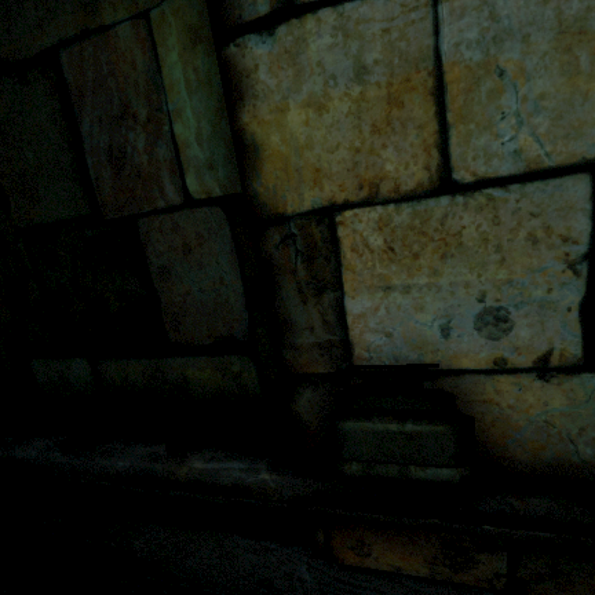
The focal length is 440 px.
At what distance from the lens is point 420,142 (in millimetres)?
898

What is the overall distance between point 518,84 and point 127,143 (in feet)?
3.59

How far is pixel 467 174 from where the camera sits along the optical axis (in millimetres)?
879

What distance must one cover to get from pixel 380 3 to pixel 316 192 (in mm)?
347

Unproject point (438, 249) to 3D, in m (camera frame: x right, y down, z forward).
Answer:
(0.29, -0.09, 0.93)

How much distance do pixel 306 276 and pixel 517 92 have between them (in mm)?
530

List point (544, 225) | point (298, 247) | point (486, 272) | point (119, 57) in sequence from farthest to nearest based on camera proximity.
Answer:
1. point (119, 57)
2. point (298, 247)
3. point (486, 272)
4. point (544, 225)

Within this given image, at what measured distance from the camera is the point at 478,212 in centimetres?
89

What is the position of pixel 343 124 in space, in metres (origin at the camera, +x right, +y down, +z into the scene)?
(0.09, -0.35, 0.94)

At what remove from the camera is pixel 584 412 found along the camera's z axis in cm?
89

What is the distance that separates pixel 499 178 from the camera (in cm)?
86

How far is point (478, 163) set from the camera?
0.87 meters

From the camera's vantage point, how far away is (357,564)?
3.92 feet

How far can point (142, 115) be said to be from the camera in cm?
138

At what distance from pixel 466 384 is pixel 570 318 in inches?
9.6

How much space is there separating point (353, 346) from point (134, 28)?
1.08 meters

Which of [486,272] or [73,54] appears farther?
[73,54]

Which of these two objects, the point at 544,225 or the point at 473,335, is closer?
the point at 544,225

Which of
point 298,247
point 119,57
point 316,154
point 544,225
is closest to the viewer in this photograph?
point 544,225

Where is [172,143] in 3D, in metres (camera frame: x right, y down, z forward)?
(-0.37, -0.44, 1.36)

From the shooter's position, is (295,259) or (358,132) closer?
(358,132)

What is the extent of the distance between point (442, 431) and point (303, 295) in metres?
0.45

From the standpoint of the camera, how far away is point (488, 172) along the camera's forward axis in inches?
34.1
